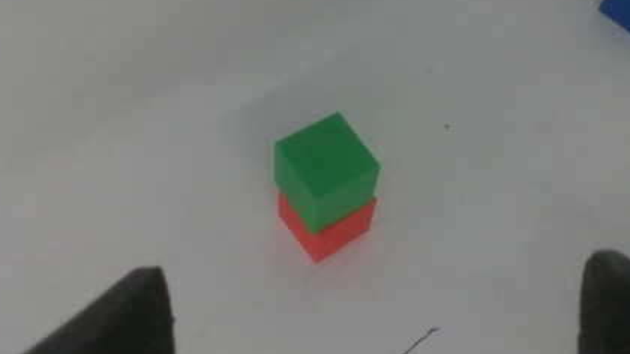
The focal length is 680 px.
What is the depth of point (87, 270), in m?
0.494
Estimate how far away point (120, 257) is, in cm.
50.1
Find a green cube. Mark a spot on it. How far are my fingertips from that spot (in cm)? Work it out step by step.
Where the fingertips would meet: at (382, 316), depth ≈ 11.9 cm
Green cube: at (324, 162), depth ≈ 43.9 cm
Ahead = object depth − fingertip depth = 43.9 − 11.9 = 32.0 cm
Right of the fingertips ≈ -2.6 cm
Down from the fingertips ≈ -1.6 cm
Straight-line distance = √(ahead² + right² + down²) = √(32.0² + (-2.6)² + (-1.6)²) = 32.1 cm
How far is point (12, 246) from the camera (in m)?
0.501
